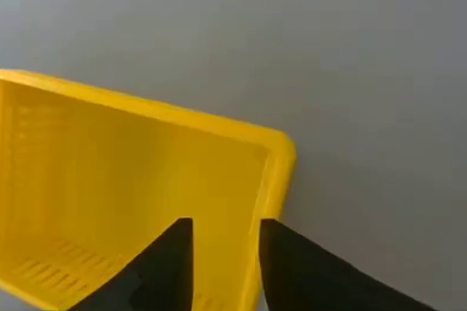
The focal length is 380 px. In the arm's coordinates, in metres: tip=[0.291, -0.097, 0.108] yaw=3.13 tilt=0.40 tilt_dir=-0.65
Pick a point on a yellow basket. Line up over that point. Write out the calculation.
Yellow basket: at (104, 163)
Where the gripper would land: (277, 178)
Gap right in the picture ≈ -0.114 m
Gap up in the picture ≈ 0.007 m
Picture right, in the arm's axes = (cos(yaw), sin(yaw)) = (cos(3.13), sin(3.13)) = (-1.000, 0.012)
Picture up, in the arm's axes = (-sin(yaw), cos(yaw)) = (-0.012, -1.000)
Move = gap right × picture right + gap up × picture up = -0.114 × (-1.000, 0.012) + 0.007 × (-0.012, -1.000) = (0.114, -0.008) m
New position = tip + move = (0.291, -0.097) + (0.114, -0.008) = (0.405, -0.105) m
Length of the move = √(0.114² + (-0.008)²) = 0.114 m
Lined up before moving (within 0.02 m)? 0.114 ≥ 0.02, so no
